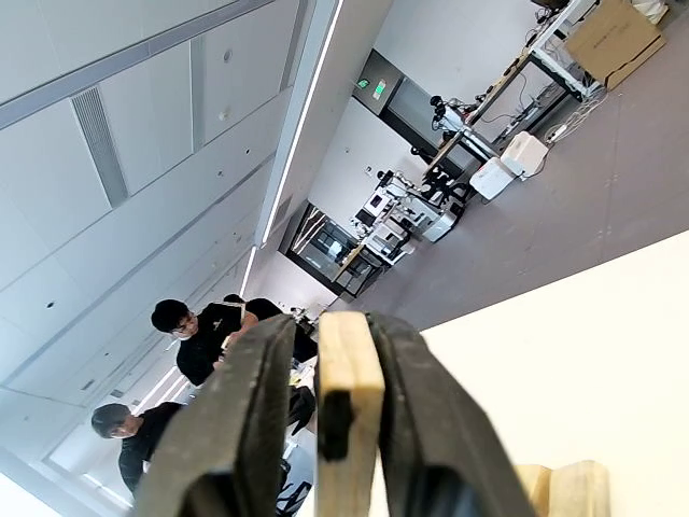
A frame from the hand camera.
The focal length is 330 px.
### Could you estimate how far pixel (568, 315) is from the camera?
0.385 meters.

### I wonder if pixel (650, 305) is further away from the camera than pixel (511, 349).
Nope.

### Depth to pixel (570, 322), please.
0.376 meters.

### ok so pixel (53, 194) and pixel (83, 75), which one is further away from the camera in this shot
Pixel (53, 194).

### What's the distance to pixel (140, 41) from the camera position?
1.753 meters.

